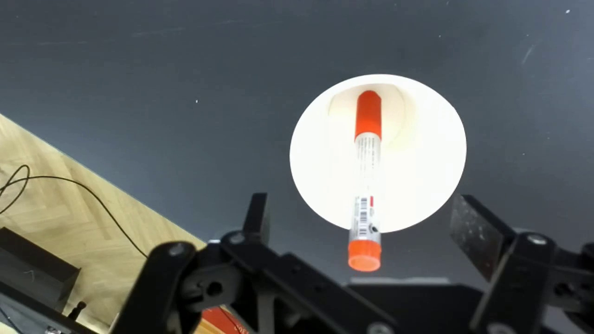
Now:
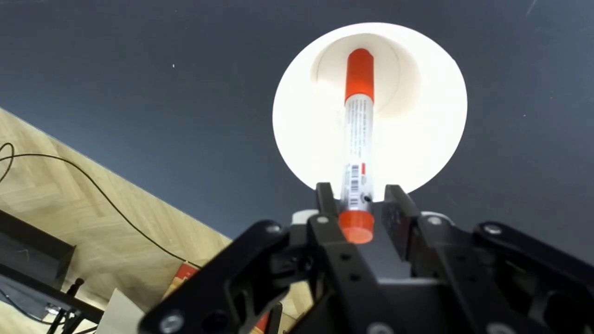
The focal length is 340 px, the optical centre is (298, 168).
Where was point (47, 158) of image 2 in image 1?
[60, 181]
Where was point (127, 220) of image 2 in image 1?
[133, 243]
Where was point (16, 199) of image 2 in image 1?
[26, 219]
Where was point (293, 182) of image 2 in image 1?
[307, 212]
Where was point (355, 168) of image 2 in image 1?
[364, 200]
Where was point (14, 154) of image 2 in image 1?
[29, 176]
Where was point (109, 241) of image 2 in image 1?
[114, 265]
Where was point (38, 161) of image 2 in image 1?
[51, 183]
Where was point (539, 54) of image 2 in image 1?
[530, 102]
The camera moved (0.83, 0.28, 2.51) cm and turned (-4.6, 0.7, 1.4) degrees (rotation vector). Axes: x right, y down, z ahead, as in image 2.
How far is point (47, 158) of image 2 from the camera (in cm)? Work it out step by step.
Same point in image 1: (60, 181)
Lens distortion: small
With the camera's turn undone = (60, 181) rotated by (4.6, -0.7, -1.4) degrees = (54, 160)
Shift in x = 54 − 47 = 7 px, too small to triangulate
Depth ≈ 126.2 cm
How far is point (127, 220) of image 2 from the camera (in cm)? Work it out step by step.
Same point in image 1: (133, 243)
Lens distortion: small
With the camera's turn undone = (133, 243) rotated by (4.6, -0.7, -1.4) degrees = (132, 219)
Shift in x = 132 − 127 = 5 px, too small to triangulate
Depth ≈ 136.6 cm
